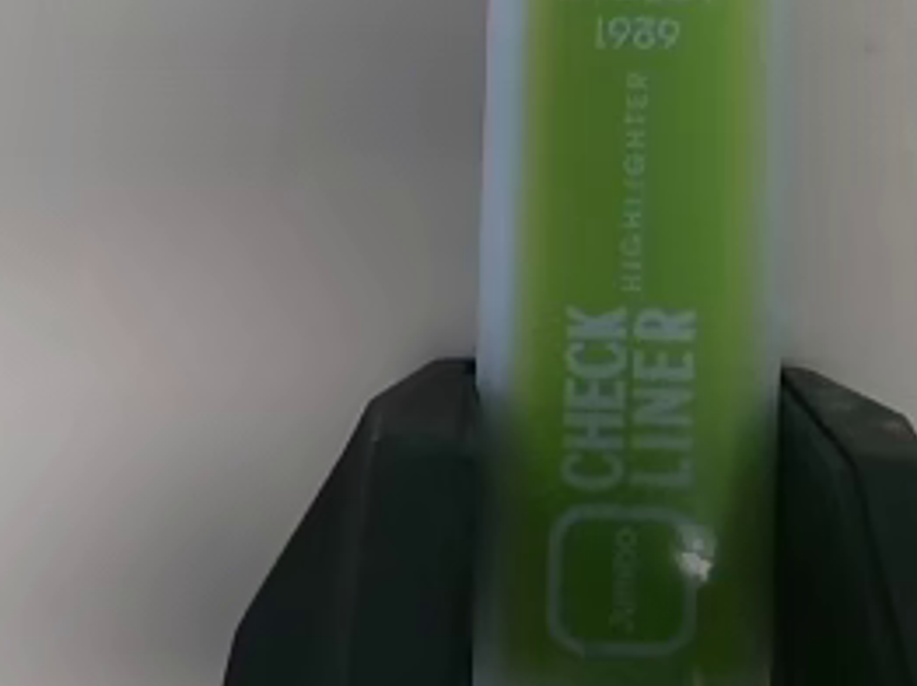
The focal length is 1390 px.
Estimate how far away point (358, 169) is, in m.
0.121
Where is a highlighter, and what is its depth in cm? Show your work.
Location: (635, 288)
Edge pixels: (484, 395), (775, 395)
Apparent span = 775 - 484 = 291 px
Actual span: about 2.2 cm
Distance from the camera = focal length * actual span / apparent span = 1390 * 2.2 / 291 = 10.5 cm
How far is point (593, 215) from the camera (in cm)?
10.3
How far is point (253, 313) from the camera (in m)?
0.120
